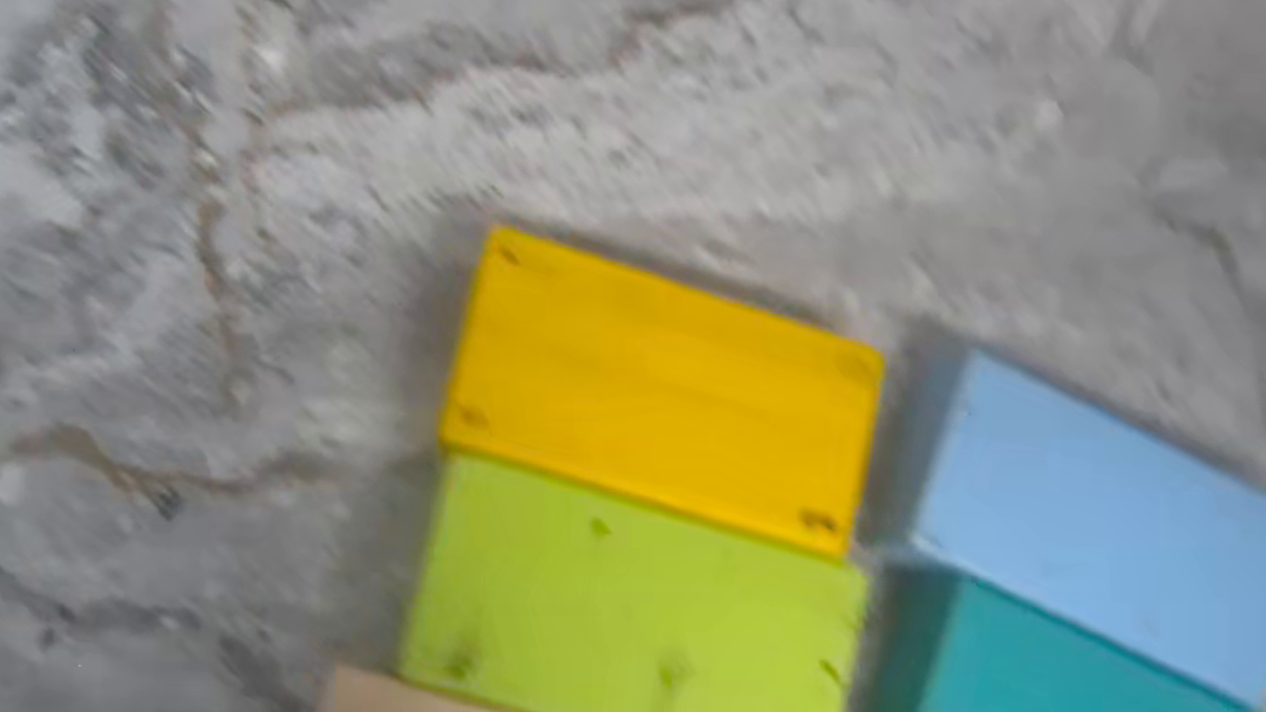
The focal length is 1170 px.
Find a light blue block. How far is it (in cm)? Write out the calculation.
Position in the image: (1104, 524)
Opposite edges: (1059, 617), (1139, 425)
Apparent size = √((1139 − 1059)² + (617 − 425)²) = 208 px
Actual size ≈ 2.9 cm
Depth = focal length × actual size ÷ apparent size = 1170 × 2.9 ÷ 208 = 16.3 cm
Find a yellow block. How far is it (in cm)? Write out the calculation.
Position in the image: (660, 384)
Opposite edges: (460, 333), (869, 452)
Apparent size = √((869 − 460)² + (452 − 333)²) = 426 px
Actual size ≈ 6.0 cm
Depth = focal length × actual size ÷ apparent size = 1170 × 6.0 ÷ 426 = 16.5 cm
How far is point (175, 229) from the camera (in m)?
0.165
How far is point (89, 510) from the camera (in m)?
0.161
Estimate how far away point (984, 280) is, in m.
0.184
